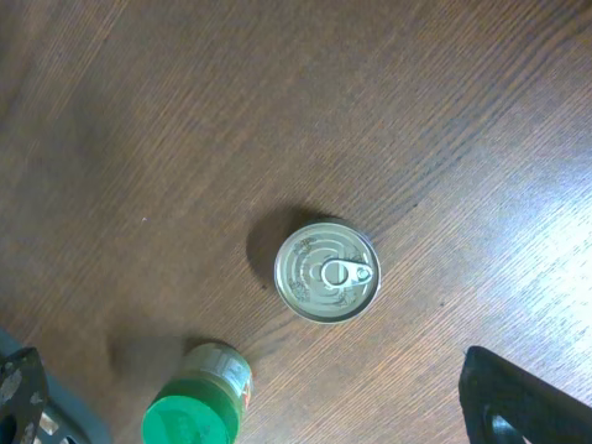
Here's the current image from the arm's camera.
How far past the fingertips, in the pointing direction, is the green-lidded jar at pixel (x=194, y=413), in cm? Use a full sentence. Along the tool axis, the green-lidded jar at pixel (x=194, y=413) sits beyond the tool tip by 12.2 centimetres.
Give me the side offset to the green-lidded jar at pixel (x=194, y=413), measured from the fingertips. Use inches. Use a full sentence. The left/right gap between the gripper fingers and the green-lidded jar at pixel (x=194, y=413) measures 1.7 inches to the left.
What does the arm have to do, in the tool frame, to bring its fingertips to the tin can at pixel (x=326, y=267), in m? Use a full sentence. The fingertips will meet the tin can at pixel (x=326, y=267) after a gripper-frame move of 0.050 metres to the right, 0.081 metres down and 0.180 metres forward.
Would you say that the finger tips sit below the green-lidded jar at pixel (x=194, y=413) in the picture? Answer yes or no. No.
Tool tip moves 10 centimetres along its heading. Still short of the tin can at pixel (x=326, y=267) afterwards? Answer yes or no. Yes
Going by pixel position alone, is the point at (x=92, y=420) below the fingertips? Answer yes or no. Yes.
